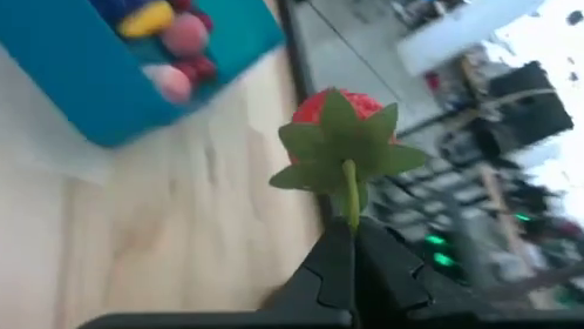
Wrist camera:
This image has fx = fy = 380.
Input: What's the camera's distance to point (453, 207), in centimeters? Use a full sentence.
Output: Point (453, 207) is at a depth of 286.8 cm.
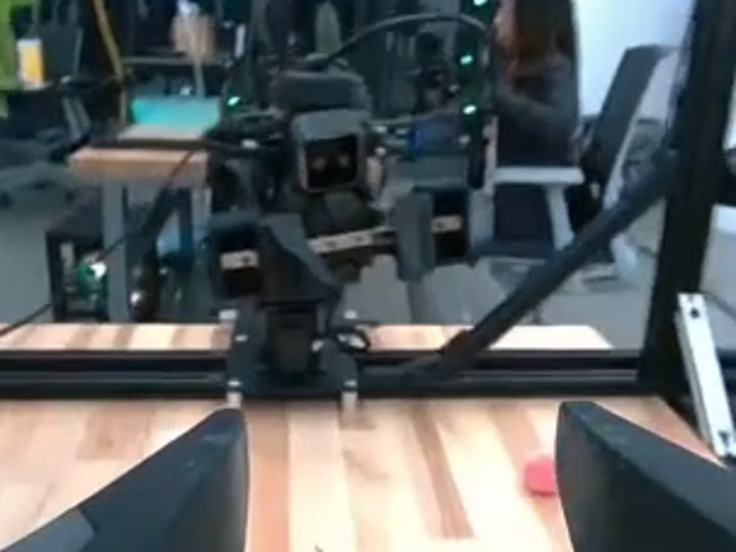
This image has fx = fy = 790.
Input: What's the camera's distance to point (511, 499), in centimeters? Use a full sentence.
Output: Point (511, 499) is at a depth of 62.3 cm.
